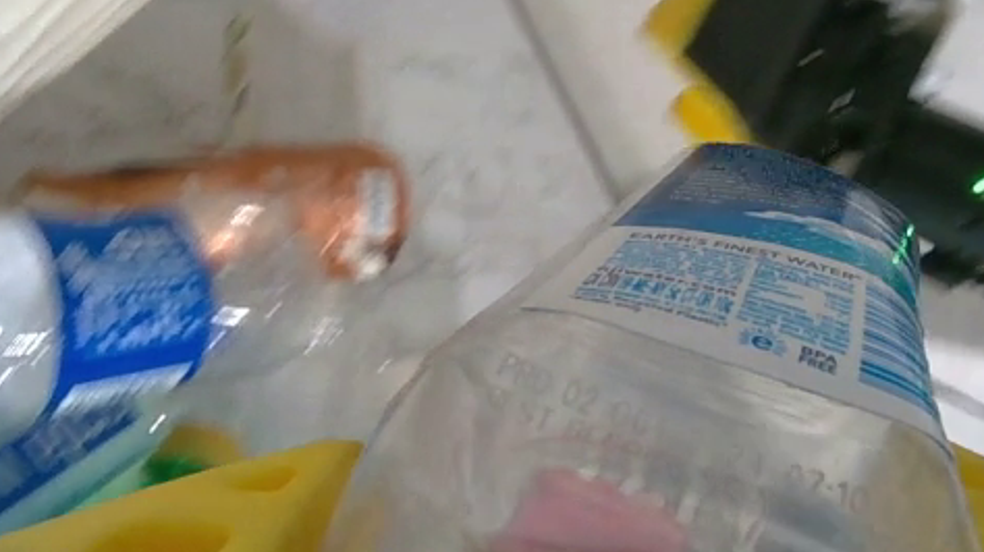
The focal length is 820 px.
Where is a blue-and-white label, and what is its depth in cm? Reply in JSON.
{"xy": [131, 272], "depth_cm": 22.5}
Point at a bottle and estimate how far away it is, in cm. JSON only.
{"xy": [663, 501], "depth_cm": 6.7}
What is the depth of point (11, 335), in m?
0.200
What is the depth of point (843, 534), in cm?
6.7
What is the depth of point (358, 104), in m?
0.507
